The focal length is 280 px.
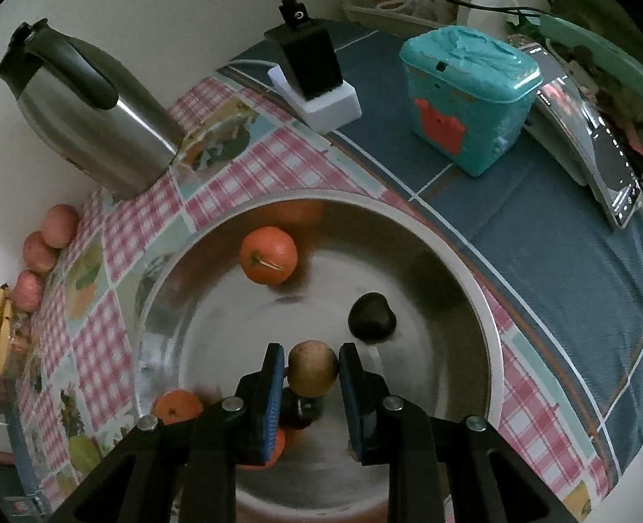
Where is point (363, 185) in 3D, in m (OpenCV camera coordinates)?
(0.031, -0.056, 0.199)

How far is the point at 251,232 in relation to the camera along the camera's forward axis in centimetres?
17.3

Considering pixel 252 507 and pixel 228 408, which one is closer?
pixel 228 408

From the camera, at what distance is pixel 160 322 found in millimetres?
179

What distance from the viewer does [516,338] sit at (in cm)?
13.3

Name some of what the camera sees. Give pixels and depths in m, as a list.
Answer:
- brown fruit (312, 368): 0.112 m

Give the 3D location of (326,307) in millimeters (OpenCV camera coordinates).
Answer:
(3, 29, 175)

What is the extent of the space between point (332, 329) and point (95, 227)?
14.41 inches

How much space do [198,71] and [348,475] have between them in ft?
1.738

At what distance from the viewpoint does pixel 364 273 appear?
0.171 metres

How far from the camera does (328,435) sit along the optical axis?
0.145 metres

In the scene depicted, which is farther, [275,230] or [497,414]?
[275,230]

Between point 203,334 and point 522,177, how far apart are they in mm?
273

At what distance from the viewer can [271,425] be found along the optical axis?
0.237 ft

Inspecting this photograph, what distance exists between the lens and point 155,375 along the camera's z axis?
0.553 ft

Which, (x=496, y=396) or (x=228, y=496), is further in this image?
(x=496, y=396)

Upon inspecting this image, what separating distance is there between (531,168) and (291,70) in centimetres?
20.4

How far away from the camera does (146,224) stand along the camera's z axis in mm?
255
